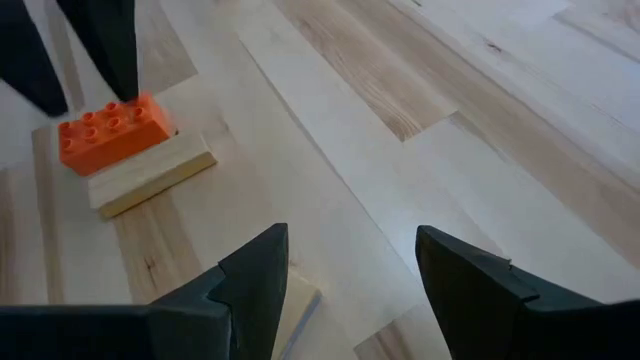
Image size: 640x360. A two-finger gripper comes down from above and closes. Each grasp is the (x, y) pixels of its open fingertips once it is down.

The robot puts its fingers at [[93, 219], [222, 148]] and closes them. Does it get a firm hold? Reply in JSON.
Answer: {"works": true}

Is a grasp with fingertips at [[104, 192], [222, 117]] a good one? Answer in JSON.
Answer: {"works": false, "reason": "finger_hits_object"}

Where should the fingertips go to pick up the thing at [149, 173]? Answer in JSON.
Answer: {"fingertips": [[91, 215], [212, 134]]}

